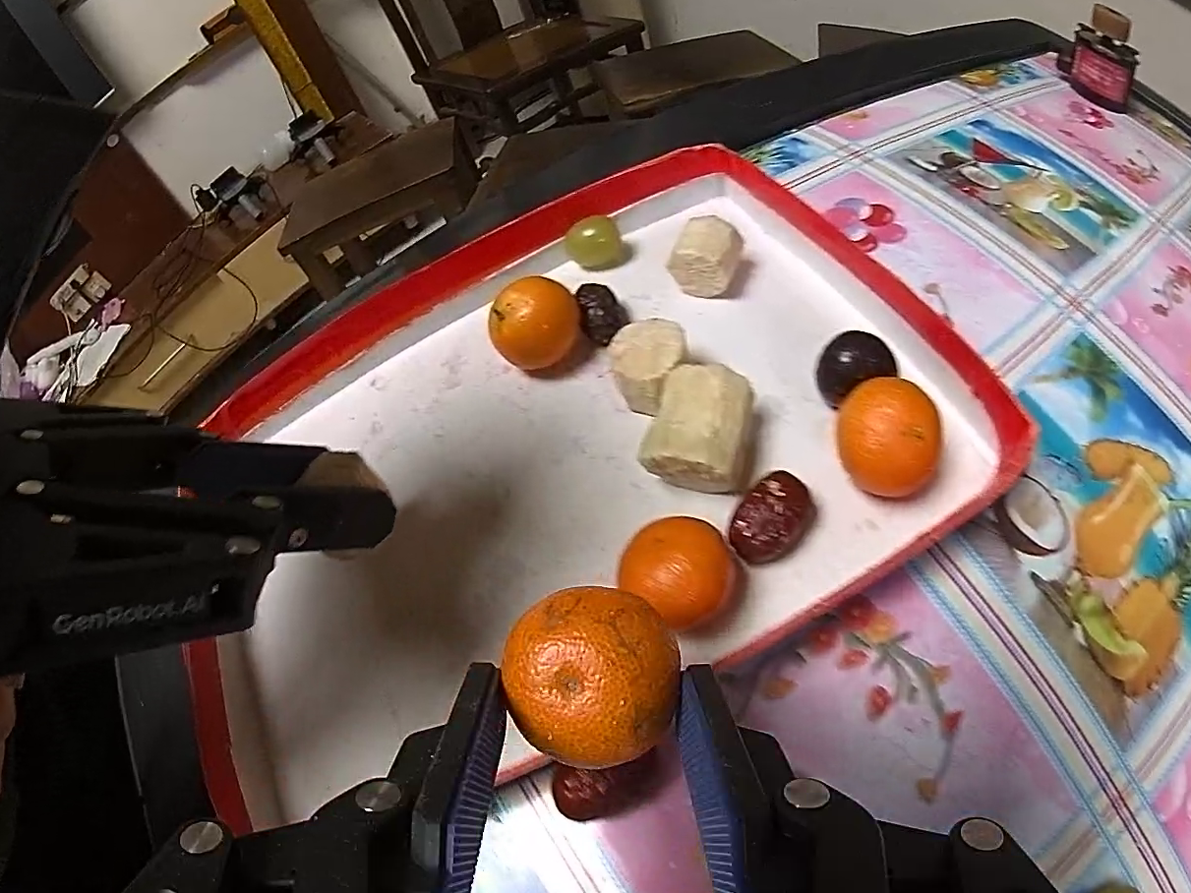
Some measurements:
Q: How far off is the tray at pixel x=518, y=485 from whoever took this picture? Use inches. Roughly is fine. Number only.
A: 9
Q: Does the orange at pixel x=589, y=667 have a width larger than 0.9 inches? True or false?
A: True
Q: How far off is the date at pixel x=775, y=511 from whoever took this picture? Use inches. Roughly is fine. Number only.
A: 7
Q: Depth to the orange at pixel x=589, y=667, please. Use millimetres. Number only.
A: 108
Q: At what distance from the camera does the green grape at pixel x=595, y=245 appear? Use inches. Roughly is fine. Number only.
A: 10
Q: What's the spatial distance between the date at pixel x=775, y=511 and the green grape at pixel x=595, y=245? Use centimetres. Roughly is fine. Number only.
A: 15
